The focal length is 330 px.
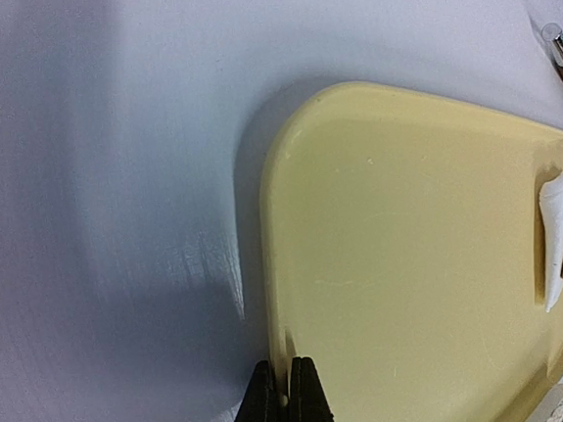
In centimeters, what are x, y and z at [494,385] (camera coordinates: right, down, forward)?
(13.7, 11.3, 16.5)

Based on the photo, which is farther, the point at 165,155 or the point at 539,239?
the point at 539,239

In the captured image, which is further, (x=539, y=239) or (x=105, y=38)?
(x=539, y=239)

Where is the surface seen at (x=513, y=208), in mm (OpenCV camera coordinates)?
(128, -1, 154)

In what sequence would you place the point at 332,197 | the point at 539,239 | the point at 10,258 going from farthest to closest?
the point at 539,239, the point at 332,197, the point at 10,258

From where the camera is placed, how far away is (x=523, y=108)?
0.164 meters

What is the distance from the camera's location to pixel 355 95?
3.99 inches

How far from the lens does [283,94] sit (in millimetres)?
98

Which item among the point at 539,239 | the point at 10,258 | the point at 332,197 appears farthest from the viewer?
the point at 539,239

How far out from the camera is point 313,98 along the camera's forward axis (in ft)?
0.317

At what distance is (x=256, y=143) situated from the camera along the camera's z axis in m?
0.095

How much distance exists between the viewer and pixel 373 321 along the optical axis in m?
0.113

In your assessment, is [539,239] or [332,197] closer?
[332,197]

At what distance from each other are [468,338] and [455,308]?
0.026 meters

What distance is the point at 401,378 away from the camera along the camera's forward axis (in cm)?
12.3

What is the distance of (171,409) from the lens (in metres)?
0.087

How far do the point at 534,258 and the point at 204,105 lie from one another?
0.212 m

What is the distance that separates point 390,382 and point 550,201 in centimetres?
15.3

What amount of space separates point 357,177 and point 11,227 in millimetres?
104

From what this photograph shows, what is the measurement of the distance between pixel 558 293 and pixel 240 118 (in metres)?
0.252

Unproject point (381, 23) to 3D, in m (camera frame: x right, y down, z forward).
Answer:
(0.039, -0.074, 0.114)

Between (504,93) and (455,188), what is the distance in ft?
0.272

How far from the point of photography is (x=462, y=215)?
0.431ft
